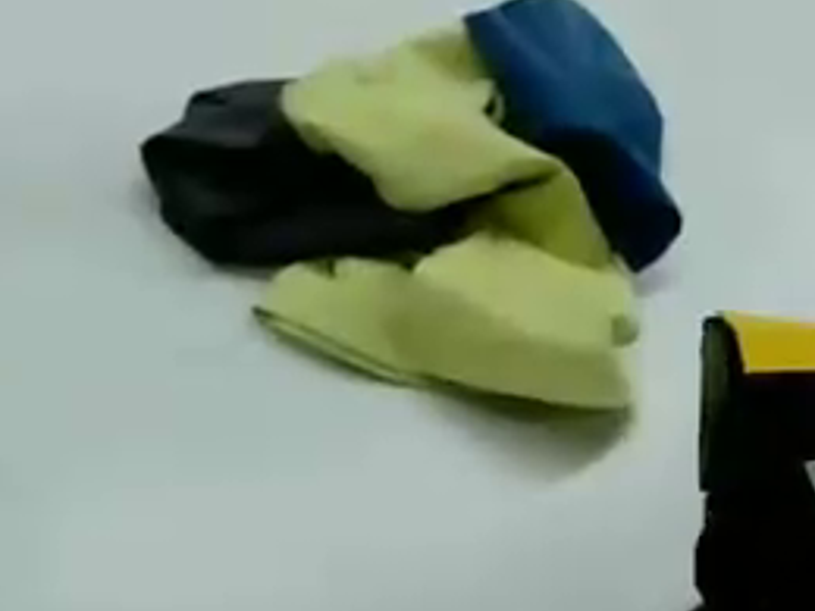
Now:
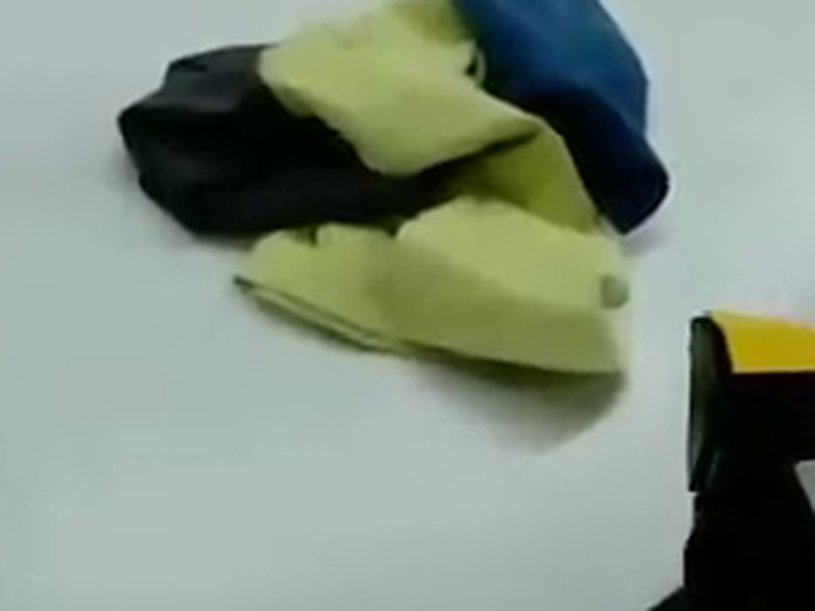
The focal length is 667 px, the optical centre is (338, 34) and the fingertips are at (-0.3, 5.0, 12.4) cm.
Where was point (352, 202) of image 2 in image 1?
[370, 237]
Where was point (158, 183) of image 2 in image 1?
[179, 213]
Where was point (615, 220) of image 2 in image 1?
[628, 259]
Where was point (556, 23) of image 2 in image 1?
[574, 65]
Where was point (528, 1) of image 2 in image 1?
[547, 43]
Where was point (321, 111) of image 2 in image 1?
[341, 147]
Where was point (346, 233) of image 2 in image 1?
[363, 267]
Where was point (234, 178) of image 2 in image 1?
[254, 211]
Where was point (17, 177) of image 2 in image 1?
[36, 201]
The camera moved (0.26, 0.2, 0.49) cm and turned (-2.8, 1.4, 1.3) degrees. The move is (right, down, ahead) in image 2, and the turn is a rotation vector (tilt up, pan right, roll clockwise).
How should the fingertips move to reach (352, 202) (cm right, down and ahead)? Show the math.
Same point in image 1: (370, 237)
Lens distortion: small
Corrected for the turn = (370, 237) rotated by (2.8, -1.4, -1.3) degrees = (358, 201)
Shift in x = 358 - 352 = 6 px, too small to triangulate
Depth ≈ 26.4 cm
Right of the camera ≈ 0.6 cm
Down from the camera ≈ 6.8 cm
From the fingertips = (right, down, depth) - fingertips = (0.6, 6.8, 26.4) - (-0.3, 5.0, 12.4) = (0.9, 1.8, 14.0) cm
Would the fingertips close on that exact spot? no
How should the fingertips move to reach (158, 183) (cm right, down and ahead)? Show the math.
Same point in image 1: (179, 213)
Lens distortion: small
Corrected for the turn = (179, 213) rotated by (2.8, -1.4, -1.3) degrees = (167, 183)
Shift in x = 167 - 158 = 9 px, too small to triangulate
Depth ≈ 28.3 cm
Right of the camera ≈ -8.0 cm
Down from the camera ≈ 6.6 cm
From the fingertips = (right, down, depth) - fingertips = (-8.0, 6.6, 28.3) - (-0.3, 5.0, 12.4) = (-7.7, 1.6, 15.9) cm
Would the fingertips close on that exact spot? no
